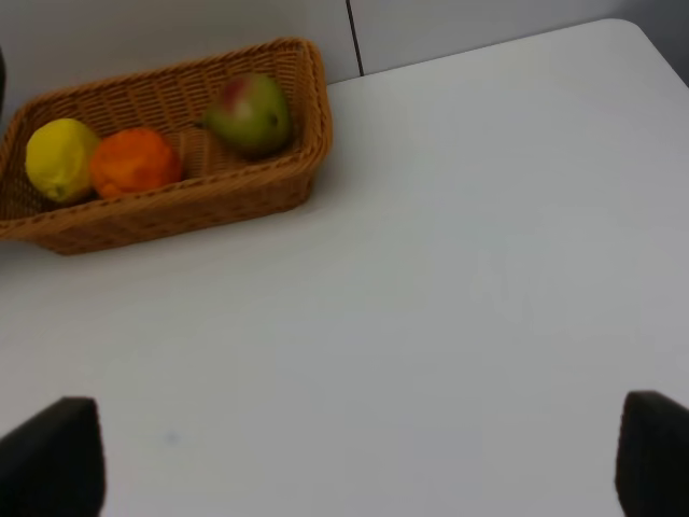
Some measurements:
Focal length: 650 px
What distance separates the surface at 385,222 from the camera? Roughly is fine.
21in
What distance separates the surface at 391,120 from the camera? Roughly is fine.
24in
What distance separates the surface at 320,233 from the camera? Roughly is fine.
21in
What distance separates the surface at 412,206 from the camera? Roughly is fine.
21in
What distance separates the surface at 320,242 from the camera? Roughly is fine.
21in
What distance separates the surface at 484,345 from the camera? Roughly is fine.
17in
